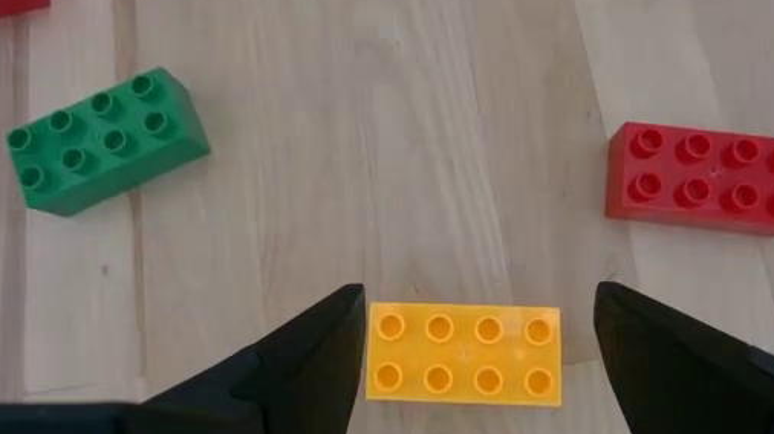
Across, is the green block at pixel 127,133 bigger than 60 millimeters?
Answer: no
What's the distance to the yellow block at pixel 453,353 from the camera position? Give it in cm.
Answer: 15.8 centimeters
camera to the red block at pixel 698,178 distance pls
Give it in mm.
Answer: 166 millimeters
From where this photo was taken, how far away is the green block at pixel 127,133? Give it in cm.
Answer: 17.7 centimeters
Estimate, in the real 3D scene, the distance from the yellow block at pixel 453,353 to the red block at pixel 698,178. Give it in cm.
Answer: 10.1 centimeters
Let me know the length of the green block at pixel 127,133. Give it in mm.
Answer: 65 millimeters
